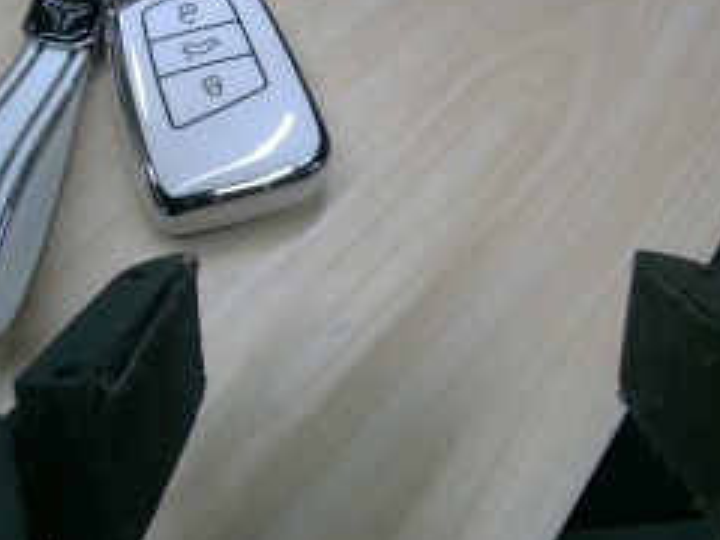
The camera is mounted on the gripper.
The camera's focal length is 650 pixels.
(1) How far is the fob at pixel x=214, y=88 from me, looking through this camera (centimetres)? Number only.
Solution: 13.6
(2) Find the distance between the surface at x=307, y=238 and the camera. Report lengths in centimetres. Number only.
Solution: 14.3
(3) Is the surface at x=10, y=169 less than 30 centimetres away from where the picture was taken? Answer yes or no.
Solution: yes
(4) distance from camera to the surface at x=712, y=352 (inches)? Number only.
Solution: 3.0
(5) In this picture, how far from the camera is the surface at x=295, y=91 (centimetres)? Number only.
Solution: 14.0
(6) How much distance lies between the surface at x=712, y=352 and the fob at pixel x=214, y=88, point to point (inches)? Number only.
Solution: 4.1
